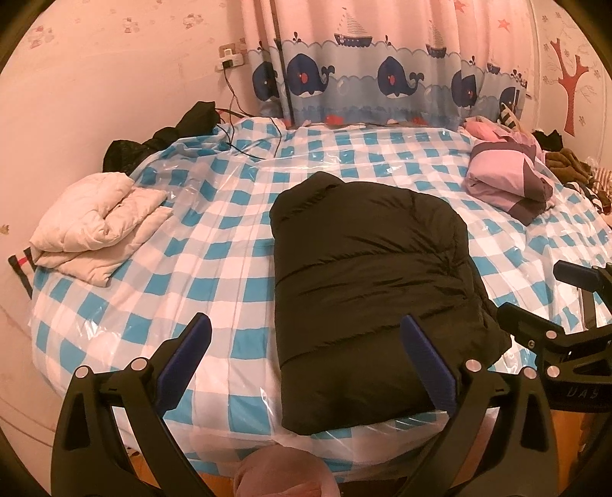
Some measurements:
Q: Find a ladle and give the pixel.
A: No ladle visible.
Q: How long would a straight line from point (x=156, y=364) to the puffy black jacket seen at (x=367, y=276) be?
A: 22.2 centimeters.
